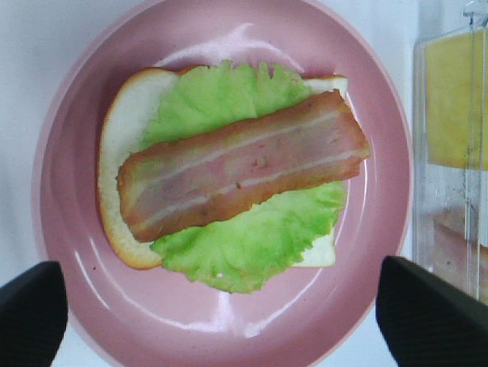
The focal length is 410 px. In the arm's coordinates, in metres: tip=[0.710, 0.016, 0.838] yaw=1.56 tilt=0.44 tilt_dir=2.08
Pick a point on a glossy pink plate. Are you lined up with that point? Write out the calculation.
Glossy pink plate: at (185, 337)
Spot straight below the gripper: (159, 227)
Gap right in the image ≈ 0.021 m
Gap up in the image ≈ -0.070 m
Image right, in the arm's axes = (cos(yaw), sin(yaw)) = (cos(1.56), sin(1.56)) = (0.011, 1.000)
Image up, in the arm's axes = (-sin(yaw), cos(yaw)) = (-1.000, 0.011)
Move = gap right * image right + gap up * image up = 0.021 * (0.011, 1.000) + (-0.070) * (-1.000, 0.011) = (0.070, 0.020) m
Target = tip + move = (0.710, 0.016) + (0.070, 0.020) = (0.780, 0.036) m
Distance to move = sqrt(0.070^2 + 0.020^2) = 0.073 m
Lined up (within 0.02 m)? 0.073 >= 0.02, so no
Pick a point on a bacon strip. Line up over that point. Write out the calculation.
Bacon strip: at (203, 178)
Spot straight below the gripper: (159, 227)
Gap right in the image ≈ 0.021 m
Gap up in the image ≈ 0.022 m
Image right, in the arm's axes = (cos(yaw), sin(yaw)) = (cos(1.56), sin(1.56)) = (0.011, 1.000)
Image up, in the arm's axes = (-sin(yaw), cos(yaw)) = (-1.000, 0.011)
Move = gap right * image right + gap up * image up = 0.021 * (0.011, 1.000) + 0.022 * (-1.000, 0.011) = (-0.022, 0.021) m
Target = tip + move = (0.710, 0.016) + (-0.022, 0.021) = (0.688, 0.037) m
Distance to move = sqrt((-0.022)^2 + 0.021^2) = 0.030 m
Lined up before moving (within 0.02 m)? 0.030 >= 0.02, so no
